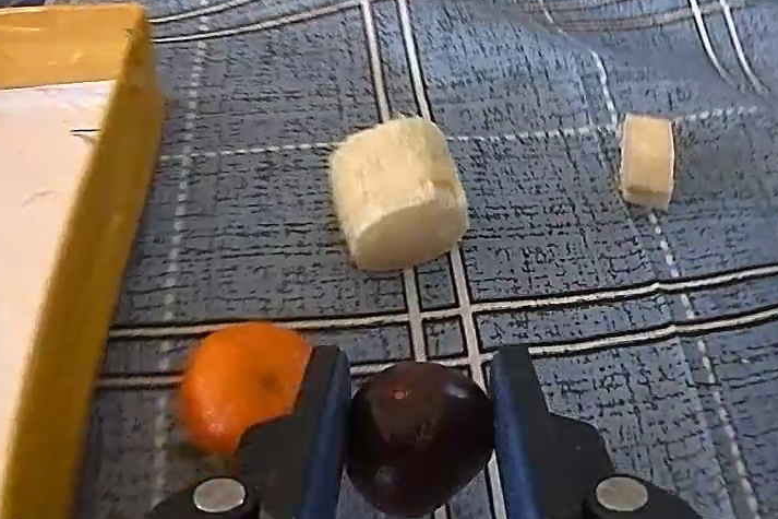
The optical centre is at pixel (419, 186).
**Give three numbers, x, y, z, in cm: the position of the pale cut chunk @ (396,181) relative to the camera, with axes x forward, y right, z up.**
(18.0, -0.7, 0.2)

